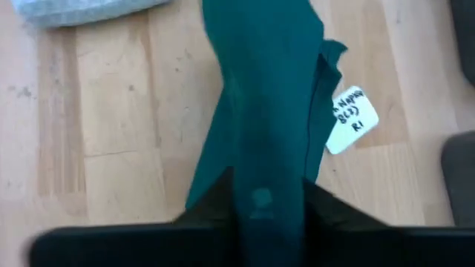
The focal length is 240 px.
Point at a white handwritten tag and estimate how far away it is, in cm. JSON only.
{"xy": [347, 118], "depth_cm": 18.2}
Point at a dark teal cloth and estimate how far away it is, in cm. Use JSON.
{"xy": [263, 96], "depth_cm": 8.2}
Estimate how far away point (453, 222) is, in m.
0.185
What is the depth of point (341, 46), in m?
0.187
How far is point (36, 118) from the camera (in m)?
0.151
